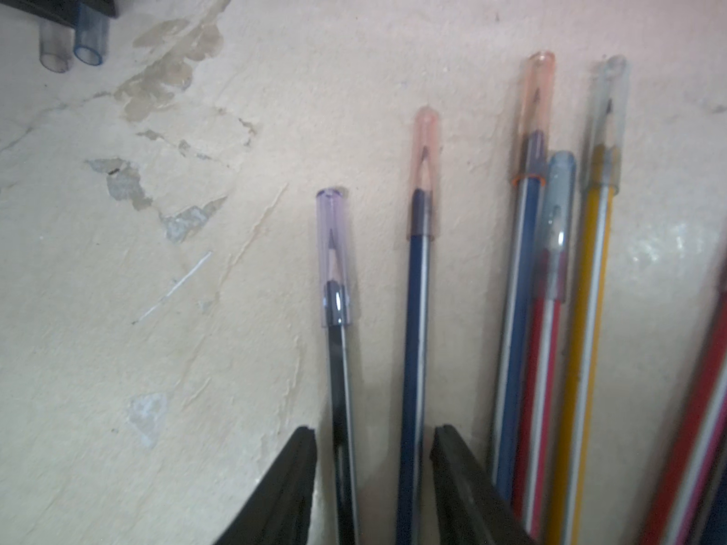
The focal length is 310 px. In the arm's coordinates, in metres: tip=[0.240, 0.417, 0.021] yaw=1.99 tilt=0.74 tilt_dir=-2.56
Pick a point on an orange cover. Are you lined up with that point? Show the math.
Orange cover: pixel (425, 167)
Going straight down, the gripper lands at: (379, 444)
Offset right in the picture ~ 0.018 m
Offset up in the picture ~ 0.092 m
Picture right, in the arm's axes = (cos(yaw), sin(yaw)) = (cos(1.99), sin(1.99)) = (-0.407, 0.913)
Picture up, in the arm's axes = (-sin(yaw), cos(yaw)) = (-0.913, -0.407)
Move = offset right * picture right + offset up * picture up = 0.018 * (-0.407, 0.913) + 0.092 * (-0.913, -0.407) = (-0.091, -0.021) m
New position = tip + move = (0.240, 0.417) + (-0.091, -0.021) = (0.149, 0.396) m
Length of the move = sqrt((-0.091)**2 + (-0.021)**2) = 0.093 m
Lined up (within 0.02 m)? 0.093 >= 0.02, so no
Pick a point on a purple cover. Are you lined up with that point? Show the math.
Purple cover: pixel (333, 249)
Going straight down, the gripper lands at: (379, 444)
Offset right in the picture ~ -0.017 m
Offset up in the picture ~ 0.063 m
Picture right, in the arm's axes = (cos(yaw), sin(yaw)) = (cos(1.99), sin(1.99)) = (-0.407, 0.913)
Picture up, in the arm's axes = (-sin(yaw), cos(yaw)) = (-0.913, -0.407)
Move = offset right * picture right + offset up * picture up = -0.017 * (-0.407, 0.913) + 0.063 * (-0.913, -0.407) = (-0.051, -0.041) m
New position = tip + move = (0.240, 0.417) + (-0.051, -0.041) = (0.189, 0.376) m
Length of the move = sqrt((-0.051)**2 + (-0.041)**2) = 0.065 m
Lined up (within 0.02 m)? 0.065 >= 0.02, so no
